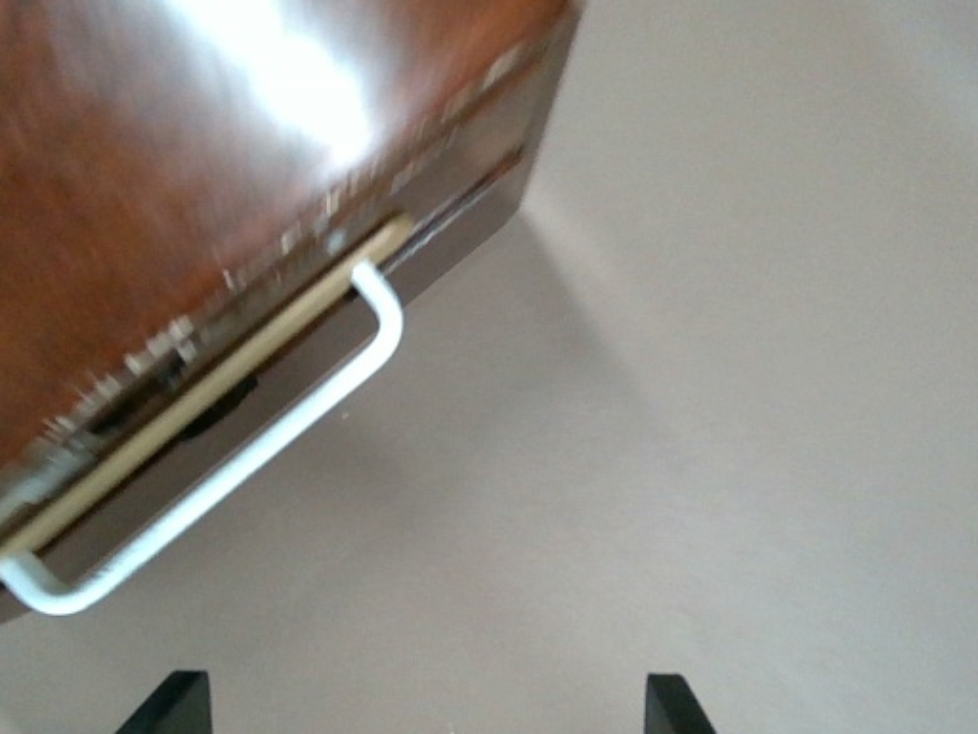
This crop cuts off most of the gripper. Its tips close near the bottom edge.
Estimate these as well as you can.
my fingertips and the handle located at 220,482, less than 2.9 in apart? No.
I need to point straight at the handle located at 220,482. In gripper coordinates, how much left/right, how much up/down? Left by 3.0 in, then up by 1.5 in.
